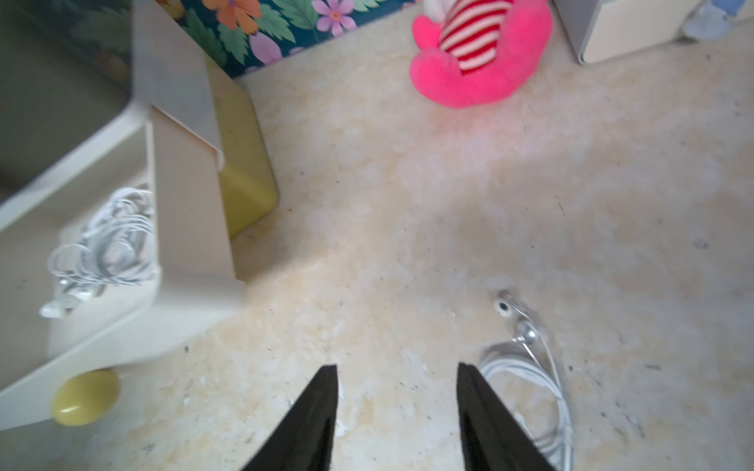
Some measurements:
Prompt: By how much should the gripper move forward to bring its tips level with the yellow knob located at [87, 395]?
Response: Roughly 37 mm.

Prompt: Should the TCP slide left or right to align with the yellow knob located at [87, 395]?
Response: The yellow knob located at [87, 395]? left.

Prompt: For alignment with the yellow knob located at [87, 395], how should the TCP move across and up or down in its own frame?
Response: Go 182 mm to the left and 66 mm down.

